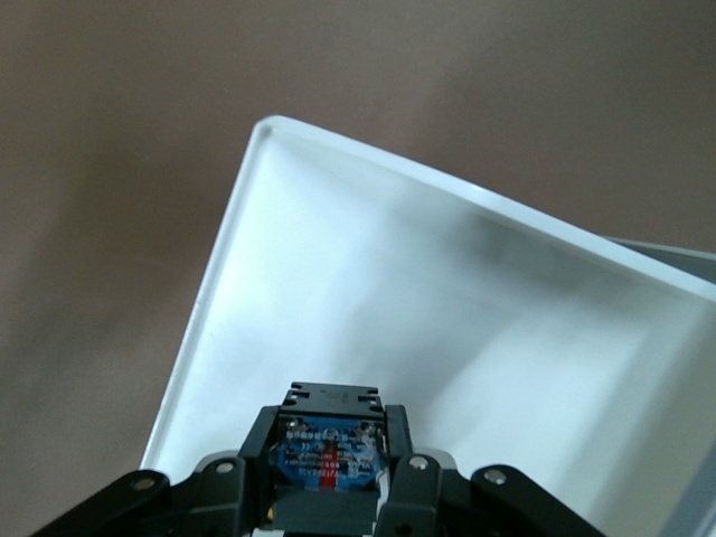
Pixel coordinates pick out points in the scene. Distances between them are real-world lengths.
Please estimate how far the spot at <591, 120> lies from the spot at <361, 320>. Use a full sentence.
The 3D distance between the spot at <591, 120> and the spot at <361, 320> comes to 29.4 centimeters.
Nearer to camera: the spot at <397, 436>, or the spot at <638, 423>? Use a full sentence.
Of the spot at <397, 436> and the spot at <638, 423>, the one in front from the camera's view is the spot at <397, 436>.
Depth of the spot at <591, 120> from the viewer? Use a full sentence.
The distance from the camera to the spot at <591, 120> is 37.6 centimeters.
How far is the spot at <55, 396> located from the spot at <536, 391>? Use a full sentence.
From the spot at <55, 396> to the spot at <536, 391> it is 45.7 centimeters.
